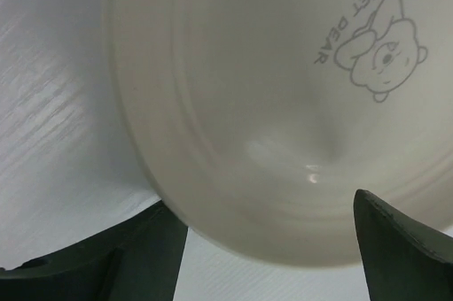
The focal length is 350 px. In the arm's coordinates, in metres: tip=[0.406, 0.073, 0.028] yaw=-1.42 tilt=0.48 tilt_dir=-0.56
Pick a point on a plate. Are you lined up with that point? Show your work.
Plate: at (290, 77)
Spot straight below the gripper: (264, 190)
Offset right in the image: about 0.012 m
Offset up in the image: about 0.050 m
Image right, in the arm's axes = (cos(yaw), sin(yaw)) = (cos(-1.42), sin(-1.42)) = (0.150, -0.989)
Image up, in the arm's axes = (-sin(yaw), cos(yaw)) = (0.989, 0.150)
Move = offset right * image right + offset up * image up = 0.012 * (0.150, -0.989) + 0.050 * (0.989, 0.150) = (0.051, -0.004) m
Target = tip + move = (0.406, 0.073) + (0.051, -0.004) = (0.457, 0.069) m
Length of the move = sqrt(0.051^2 + (-0.004)^2) = 0.051 m
Lined up (within 0.02 m)? 0.051 >= 0.02, so no
